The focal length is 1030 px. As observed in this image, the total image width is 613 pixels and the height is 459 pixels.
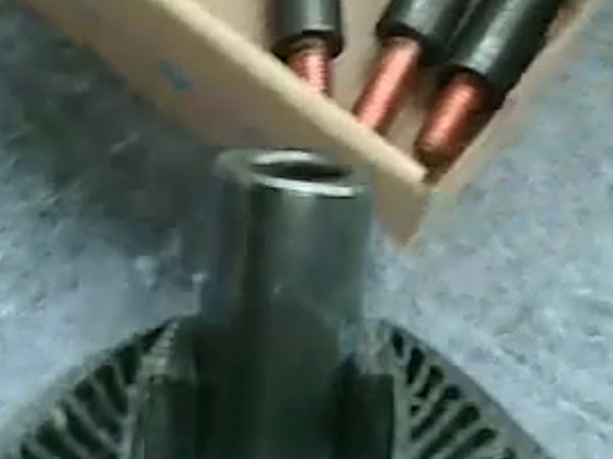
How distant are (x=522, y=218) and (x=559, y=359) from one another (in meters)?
0.03

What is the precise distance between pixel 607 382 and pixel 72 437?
152mm

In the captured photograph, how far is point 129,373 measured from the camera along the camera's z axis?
0.375 feet

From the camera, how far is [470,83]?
0.771 feet

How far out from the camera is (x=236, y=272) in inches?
4.25

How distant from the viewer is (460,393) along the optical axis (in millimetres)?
108

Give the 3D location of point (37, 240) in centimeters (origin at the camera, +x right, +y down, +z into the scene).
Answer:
(-6.0, 0.2, 23.2)

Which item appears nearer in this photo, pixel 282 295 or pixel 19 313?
pixel 282 295

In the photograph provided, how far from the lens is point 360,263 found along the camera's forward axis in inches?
4.36

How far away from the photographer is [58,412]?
0.341 ft

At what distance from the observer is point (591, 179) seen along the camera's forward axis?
0.24 m

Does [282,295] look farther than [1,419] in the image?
No

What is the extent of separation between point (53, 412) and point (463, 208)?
0.495ft

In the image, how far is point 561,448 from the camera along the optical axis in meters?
0.22

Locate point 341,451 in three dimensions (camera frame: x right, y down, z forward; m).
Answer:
(0.004, 0.024, 0.116)

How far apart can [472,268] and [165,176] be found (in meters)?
0.07

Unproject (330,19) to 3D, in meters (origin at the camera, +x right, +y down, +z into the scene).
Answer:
(0.006, -0.049, 0.236)

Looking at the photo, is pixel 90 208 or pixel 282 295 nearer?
pixel 282 295

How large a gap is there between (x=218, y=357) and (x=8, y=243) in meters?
0.13

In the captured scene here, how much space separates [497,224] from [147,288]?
8.1 cm

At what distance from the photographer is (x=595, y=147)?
24.7 centimetres
